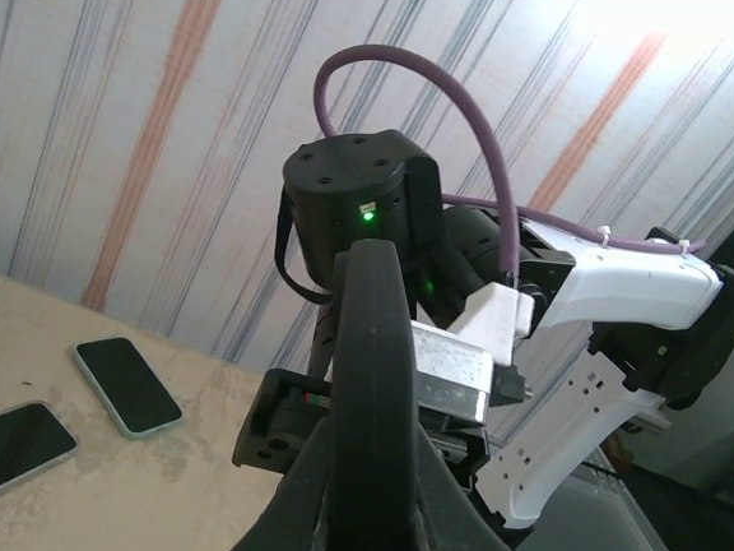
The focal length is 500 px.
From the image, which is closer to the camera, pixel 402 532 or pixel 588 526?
pixel 402 532

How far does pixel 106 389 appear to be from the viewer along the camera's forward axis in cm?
56.1

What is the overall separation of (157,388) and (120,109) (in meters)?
0.357

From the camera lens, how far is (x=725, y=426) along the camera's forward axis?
101.58 inches

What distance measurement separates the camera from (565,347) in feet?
2.718

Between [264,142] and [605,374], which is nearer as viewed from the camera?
[605,374]

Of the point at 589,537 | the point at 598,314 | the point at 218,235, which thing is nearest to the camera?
the point at 598,314

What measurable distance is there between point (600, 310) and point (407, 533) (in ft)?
1.034

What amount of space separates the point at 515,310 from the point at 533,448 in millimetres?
380

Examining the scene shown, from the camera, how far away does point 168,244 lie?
27.90 inches

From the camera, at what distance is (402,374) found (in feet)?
0.223

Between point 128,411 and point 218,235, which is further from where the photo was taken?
point 218,235

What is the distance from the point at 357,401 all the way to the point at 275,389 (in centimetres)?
13.8

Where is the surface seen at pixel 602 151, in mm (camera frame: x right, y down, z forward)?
(334, -176, 703)

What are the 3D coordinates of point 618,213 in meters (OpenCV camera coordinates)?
(0.378, -0.093, 0.748)

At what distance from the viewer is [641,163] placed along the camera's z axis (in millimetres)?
717

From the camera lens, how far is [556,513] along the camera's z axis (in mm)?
828

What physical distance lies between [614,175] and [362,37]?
0.410 m

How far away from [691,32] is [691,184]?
212mm

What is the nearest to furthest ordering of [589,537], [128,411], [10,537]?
1. [10,537]
2. [128,411]
3. [589,537]

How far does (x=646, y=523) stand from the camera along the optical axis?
94.8 centimetres

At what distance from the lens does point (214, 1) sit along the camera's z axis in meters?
0.581

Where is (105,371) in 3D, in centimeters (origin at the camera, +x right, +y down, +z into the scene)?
(-31.0, 11.4, 58.2)
